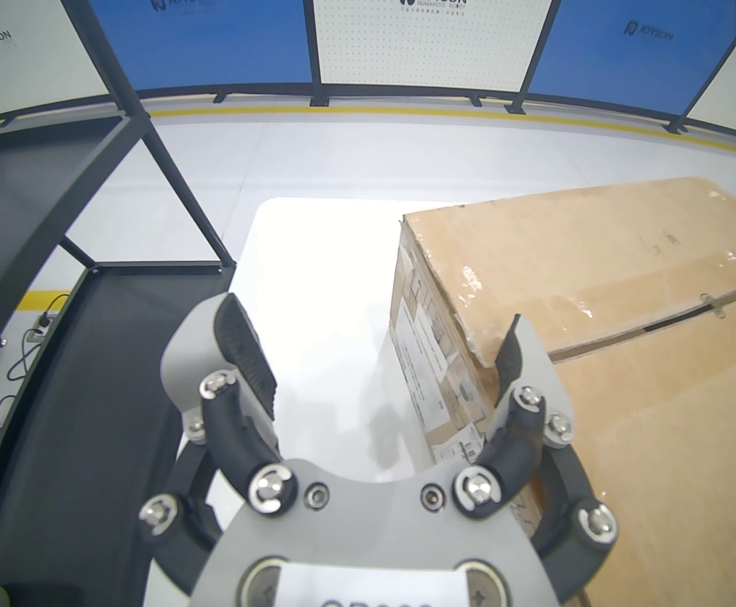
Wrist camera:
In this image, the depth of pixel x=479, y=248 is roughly 16.1cm.
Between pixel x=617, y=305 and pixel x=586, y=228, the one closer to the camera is pixel x=617, y=305.
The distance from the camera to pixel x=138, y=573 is 36.2cm.
